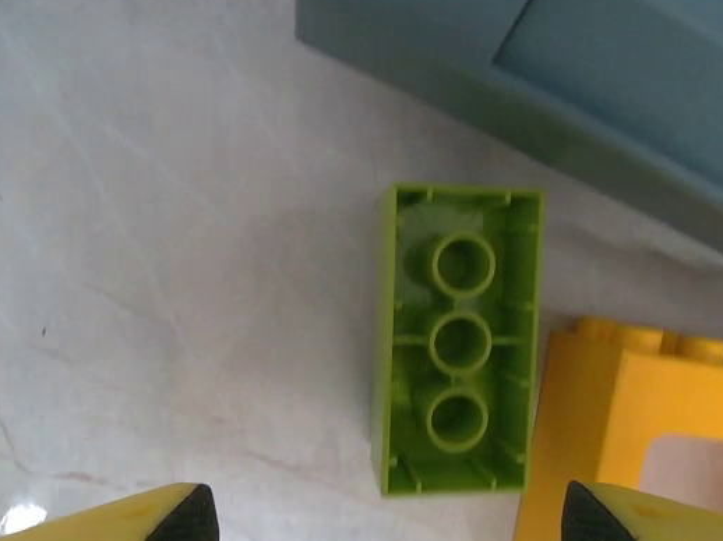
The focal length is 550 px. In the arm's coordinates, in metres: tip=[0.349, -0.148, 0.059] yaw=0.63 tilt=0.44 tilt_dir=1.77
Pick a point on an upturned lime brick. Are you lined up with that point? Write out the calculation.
Upturned lime brick: pixel (459, 338)
Where the gripper would land: (368, 467)
Error right in the picture ≈ 0.020 m
Error up in the picture ≈ 0.027 m
Picture right, in the arm's axes = (cos(yaw), sin(yaw)) = (cos(0.63), sin(0.63)) = (0.808, 0.589)
Picture up, in the arm's axes = (-sin(yaw), cos(yaw)) = (-0.589, 0.808)
Move = error right * picture right + error up * picture up = 0.020 * (0.808, 0.589) + 0.027 * (-0.589, 0.808) = (0.000, 0.034) m
New position = tip + move = (0.349, -0.148) + (0.000, 0.034) = (0.349, -0.114) m
Distance to move = sqrt(0.000^2 + 0.034^2) = 0.034 m
Lined up (within 0.02 m)? 0.034 >= 0.02, so no
